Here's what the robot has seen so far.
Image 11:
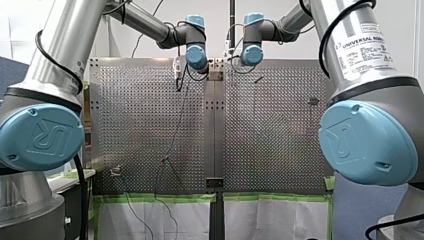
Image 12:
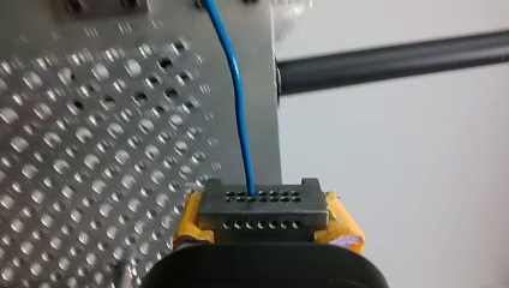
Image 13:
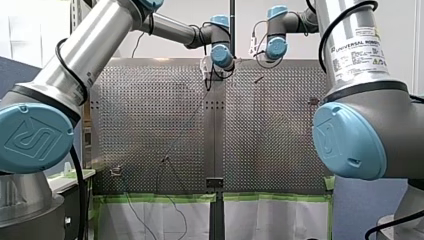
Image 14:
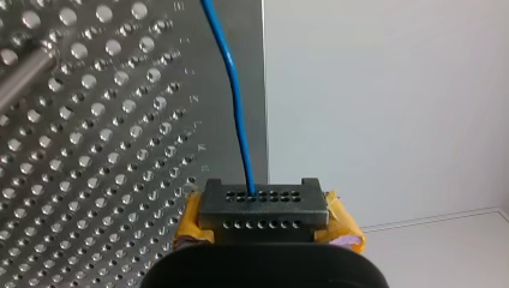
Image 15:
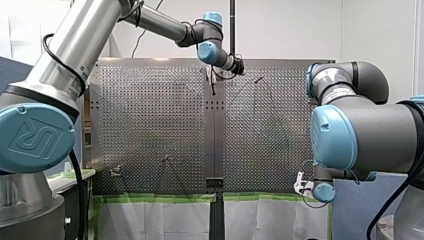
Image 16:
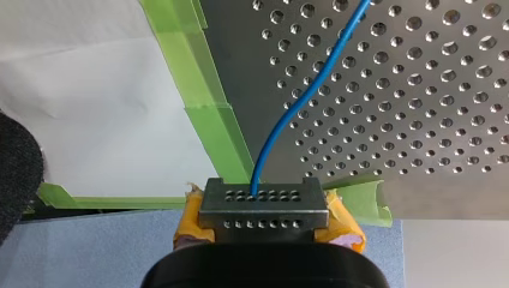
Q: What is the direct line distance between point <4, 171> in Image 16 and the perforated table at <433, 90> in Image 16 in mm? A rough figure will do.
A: around 431 mm
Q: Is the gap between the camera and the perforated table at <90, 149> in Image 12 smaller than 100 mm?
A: no
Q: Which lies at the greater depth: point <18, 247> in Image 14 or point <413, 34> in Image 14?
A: point <413, 34> in Image 14
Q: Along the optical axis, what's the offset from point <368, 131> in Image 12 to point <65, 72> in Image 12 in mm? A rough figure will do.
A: around -120 mm
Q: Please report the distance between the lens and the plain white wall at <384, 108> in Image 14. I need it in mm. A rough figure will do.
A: around 1098 mm
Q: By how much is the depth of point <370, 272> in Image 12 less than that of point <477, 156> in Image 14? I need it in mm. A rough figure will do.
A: 1171 mm
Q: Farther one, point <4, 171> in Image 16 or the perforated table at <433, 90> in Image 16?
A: point <4, 171> in Image 16
